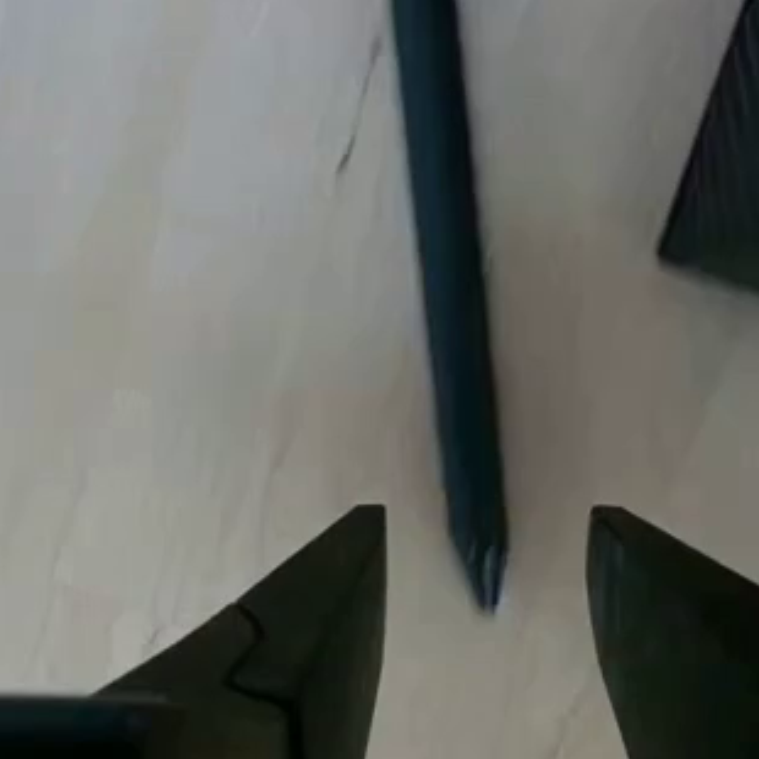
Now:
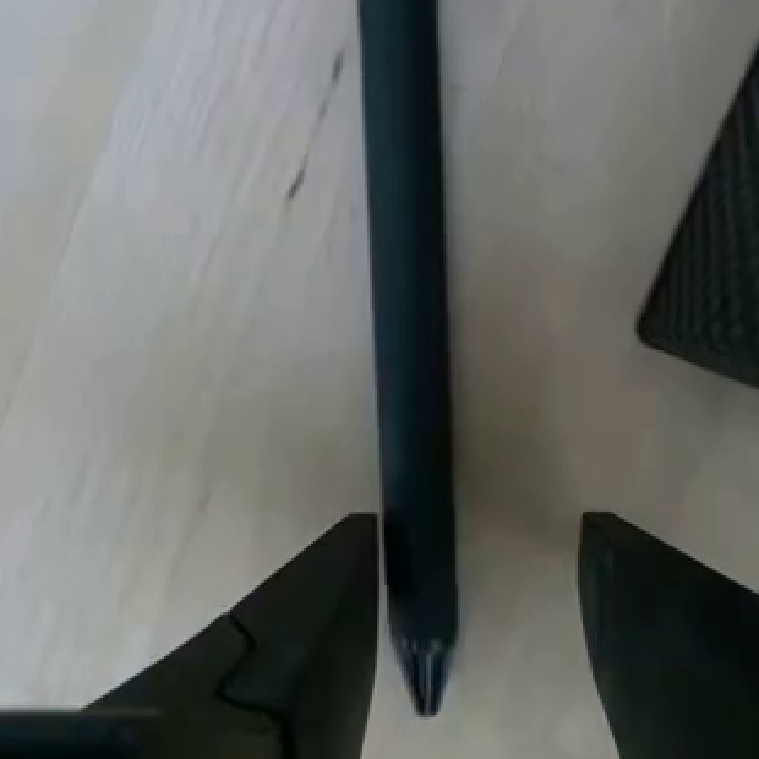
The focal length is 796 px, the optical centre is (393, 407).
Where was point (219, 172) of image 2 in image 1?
[276, 154]
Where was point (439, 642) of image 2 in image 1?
[496, 551]
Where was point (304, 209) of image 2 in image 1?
[353, 179]
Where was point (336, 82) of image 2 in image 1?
[375, 59]
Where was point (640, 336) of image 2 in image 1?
[661, 257]
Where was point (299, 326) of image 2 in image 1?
[356, 283]
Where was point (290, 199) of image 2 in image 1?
[340, 172]
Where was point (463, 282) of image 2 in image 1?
[498, 232]
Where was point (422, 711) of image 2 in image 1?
[482, 612]
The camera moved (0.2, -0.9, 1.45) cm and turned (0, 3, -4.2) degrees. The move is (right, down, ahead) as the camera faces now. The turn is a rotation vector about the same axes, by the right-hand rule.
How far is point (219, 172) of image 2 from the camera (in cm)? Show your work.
In image 1: (276, 154)
Lens distortion: small
Without the rotation = (276, 154) rotated by (0, -3, 4.2) degrees = (252, 142)
Disparity in x = 252 − 219 = 33 px
Pixels from centre = 252 − 393 = -141 px
Depth = (focal length × move right − pixels from centre × move ahead) ÷ disparity = (796 × 0.2 − (-141) × 1.45) ÷ 33 = (159.2 − (-204.45)) ÷ 33 = 363.65 ÷ 33 = 11.0 cm
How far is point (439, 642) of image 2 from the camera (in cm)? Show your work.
In image 1: (496, 551)
Lens distortion: small
Without the rotation = (496, 551) rotated by (0, -3, 4.2) degrees = (443, 556)
Disparity in y = 556 − 642 = -86 px
Pixels from centre = 556 − 407 = 149 px
Depth = (focal length × move down − pixels from centre × move ahead) ÷ disparity = (796 × (-0.9) − 149 × 1.45) ÷ (-86) = (-716.4 − 216.05) ÷ (-86) = -932.45 ÷ (-86) = 10.8 cm
